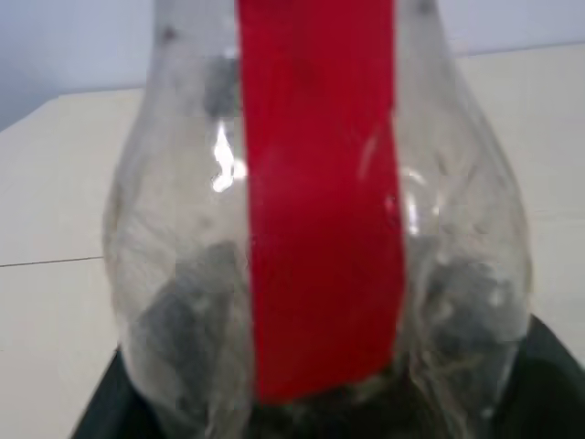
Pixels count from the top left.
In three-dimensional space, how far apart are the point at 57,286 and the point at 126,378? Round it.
About 7 inches.
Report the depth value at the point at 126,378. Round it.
About 2 inches.
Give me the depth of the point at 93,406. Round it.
About 2 inches.
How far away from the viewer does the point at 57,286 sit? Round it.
About 8 inches.
